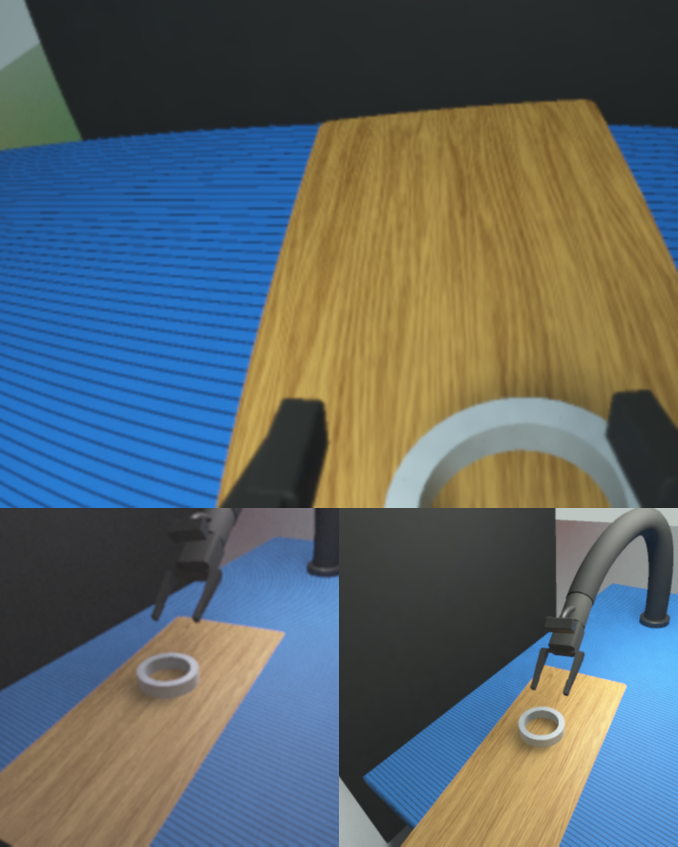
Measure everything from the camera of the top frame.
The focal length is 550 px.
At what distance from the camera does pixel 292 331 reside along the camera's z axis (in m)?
0.291

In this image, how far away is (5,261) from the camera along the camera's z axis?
1.366ft

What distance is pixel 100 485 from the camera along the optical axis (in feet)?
0.792

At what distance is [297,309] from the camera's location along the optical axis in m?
0.302

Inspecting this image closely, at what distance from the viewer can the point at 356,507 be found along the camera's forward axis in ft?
0.689

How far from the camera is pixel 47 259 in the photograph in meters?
0.401

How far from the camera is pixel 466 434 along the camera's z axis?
19.8 cm

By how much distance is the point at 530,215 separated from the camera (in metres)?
0.318

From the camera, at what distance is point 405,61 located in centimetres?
60.3
